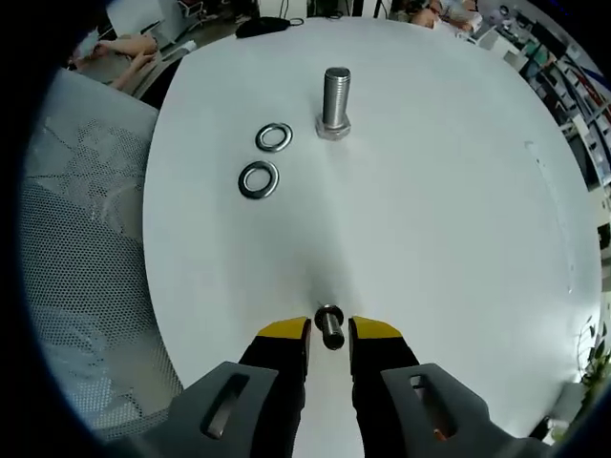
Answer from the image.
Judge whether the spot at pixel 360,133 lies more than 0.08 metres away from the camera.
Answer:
yes
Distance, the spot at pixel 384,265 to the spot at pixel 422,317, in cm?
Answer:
~5.7 centimetres
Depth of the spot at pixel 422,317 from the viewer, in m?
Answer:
~0.141 metres
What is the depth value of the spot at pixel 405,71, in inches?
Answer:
~8.4 inches
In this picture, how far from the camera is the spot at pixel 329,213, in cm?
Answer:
~16.0 centimetres
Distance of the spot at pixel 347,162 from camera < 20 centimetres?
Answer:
yes
